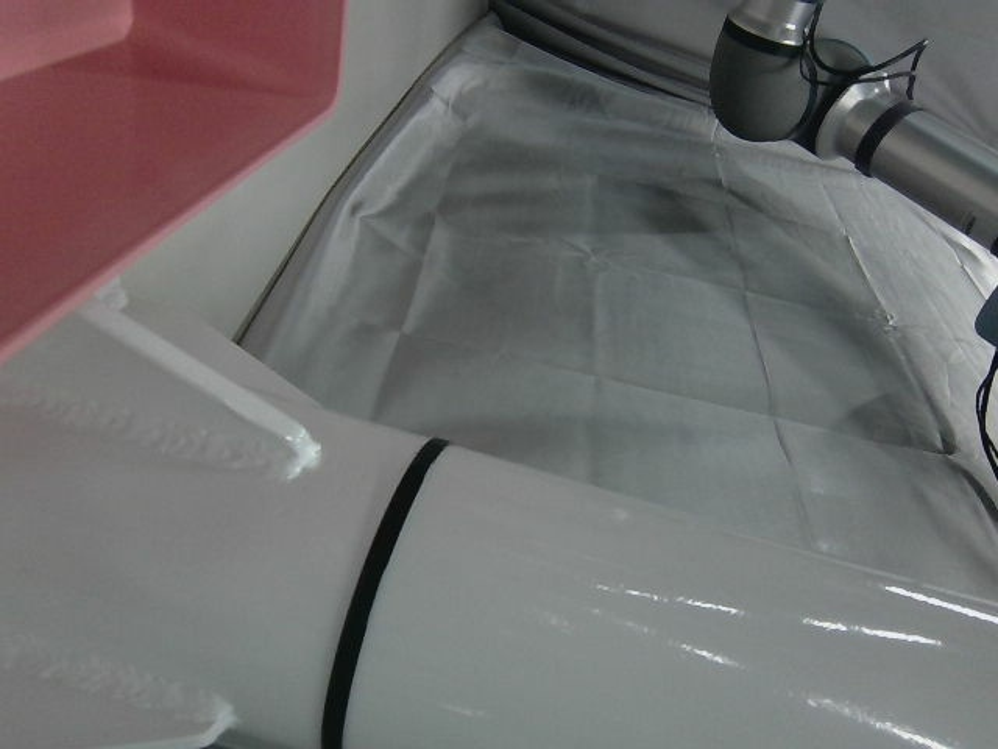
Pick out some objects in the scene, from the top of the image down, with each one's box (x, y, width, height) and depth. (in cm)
red plastic bin: [0, 0, 345, 360], 28.1 cm
gray cloth sheet: [243, 22, 755, 577], 80.4 cm

